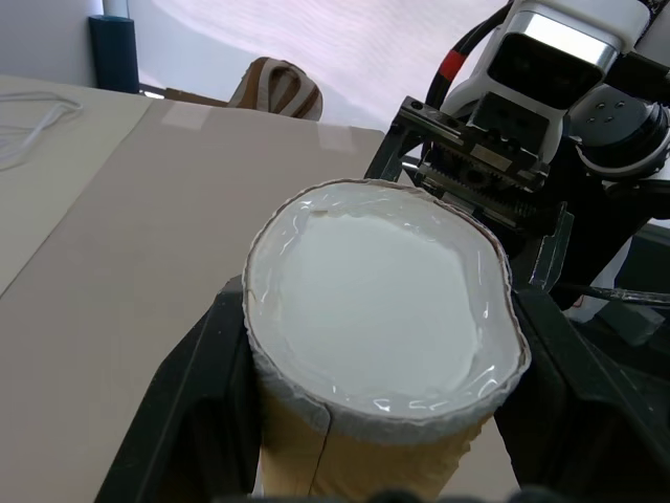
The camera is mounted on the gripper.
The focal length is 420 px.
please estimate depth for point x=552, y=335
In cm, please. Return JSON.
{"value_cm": 6.9}

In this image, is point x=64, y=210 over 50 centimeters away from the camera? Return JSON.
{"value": false}

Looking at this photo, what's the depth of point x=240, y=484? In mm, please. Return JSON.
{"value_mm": 68}

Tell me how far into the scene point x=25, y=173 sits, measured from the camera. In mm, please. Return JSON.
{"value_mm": 416}

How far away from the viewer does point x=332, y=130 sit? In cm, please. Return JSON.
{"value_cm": 68.5}

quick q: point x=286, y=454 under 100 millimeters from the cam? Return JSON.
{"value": true}

